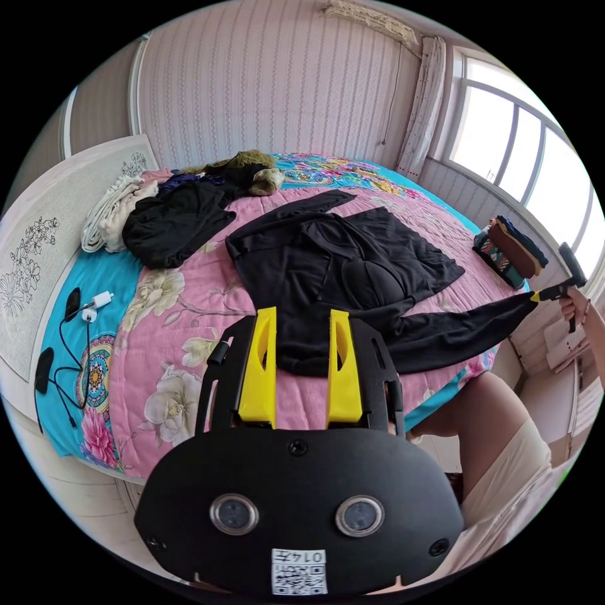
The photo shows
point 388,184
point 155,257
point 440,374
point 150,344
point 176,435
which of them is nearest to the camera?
point 176,435

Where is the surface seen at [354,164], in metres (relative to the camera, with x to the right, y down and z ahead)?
(0.472, -1.354, 1.301)

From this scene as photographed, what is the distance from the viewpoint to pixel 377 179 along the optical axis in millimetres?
1018

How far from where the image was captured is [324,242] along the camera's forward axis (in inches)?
17.21

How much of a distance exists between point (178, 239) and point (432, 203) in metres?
1.502

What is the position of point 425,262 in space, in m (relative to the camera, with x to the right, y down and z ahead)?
(0.379, -0.143, 0.470)

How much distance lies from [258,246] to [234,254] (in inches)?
2.73

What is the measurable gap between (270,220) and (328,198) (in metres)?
0.320

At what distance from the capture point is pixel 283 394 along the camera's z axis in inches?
9.23

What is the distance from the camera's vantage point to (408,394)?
9.73 inches

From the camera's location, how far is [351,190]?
31.39 inches

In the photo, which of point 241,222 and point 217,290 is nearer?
point 217,290

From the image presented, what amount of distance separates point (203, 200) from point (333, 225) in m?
0.430

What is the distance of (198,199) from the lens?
454 millimetres

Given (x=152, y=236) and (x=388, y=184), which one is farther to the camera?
(x=388, y=184)

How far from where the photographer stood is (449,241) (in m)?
0.596

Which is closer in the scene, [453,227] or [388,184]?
[453,227]

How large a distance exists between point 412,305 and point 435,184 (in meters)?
2.272

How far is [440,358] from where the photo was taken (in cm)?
27.4

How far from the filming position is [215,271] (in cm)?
36.9

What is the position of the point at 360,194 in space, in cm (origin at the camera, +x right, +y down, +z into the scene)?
(28.0, -56.4, 74.8)

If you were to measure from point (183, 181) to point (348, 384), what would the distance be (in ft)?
2.915

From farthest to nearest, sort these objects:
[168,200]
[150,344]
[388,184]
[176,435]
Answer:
[388,184]
[168,200]
[150,344]
[176,435]
